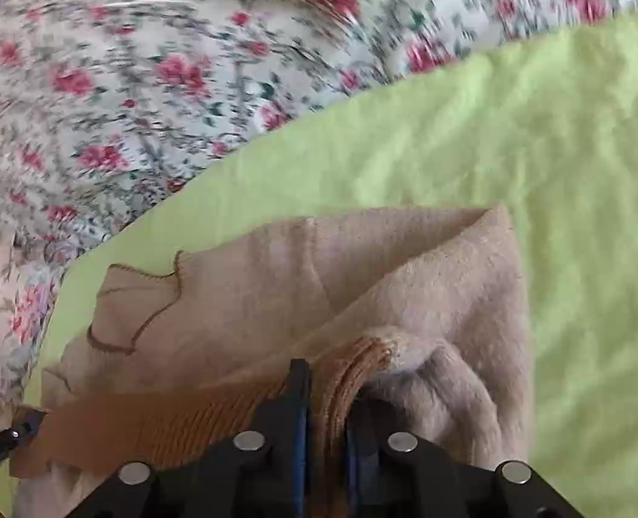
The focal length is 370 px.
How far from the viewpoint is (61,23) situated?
22.3 centimetres

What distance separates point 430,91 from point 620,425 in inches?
8.95

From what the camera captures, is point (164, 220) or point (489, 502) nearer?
point (489, 502)

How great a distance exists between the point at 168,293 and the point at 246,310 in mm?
83

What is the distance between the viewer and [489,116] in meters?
0.194

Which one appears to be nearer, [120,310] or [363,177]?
[363,177]

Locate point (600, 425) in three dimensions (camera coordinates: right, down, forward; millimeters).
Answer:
(99, 57, 93)

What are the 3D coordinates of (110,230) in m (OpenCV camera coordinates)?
(-0.291, -0.042, 0.463)

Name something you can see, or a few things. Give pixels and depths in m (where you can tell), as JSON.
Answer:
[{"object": "hem", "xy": [180, 421]}, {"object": "sweater", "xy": [325, 276], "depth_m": 0.181}]

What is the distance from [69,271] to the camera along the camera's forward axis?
0.482m

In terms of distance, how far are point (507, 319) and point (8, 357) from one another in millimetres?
662

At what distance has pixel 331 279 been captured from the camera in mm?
178

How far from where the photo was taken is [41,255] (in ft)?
1.685

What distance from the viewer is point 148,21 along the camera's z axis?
0.237m

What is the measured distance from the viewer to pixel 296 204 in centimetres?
24.7

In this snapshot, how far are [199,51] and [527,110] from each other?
248mm

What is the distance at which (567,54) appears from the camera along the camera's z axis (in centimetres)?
17.8

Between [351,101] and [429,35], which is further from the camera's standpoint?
[351,101]
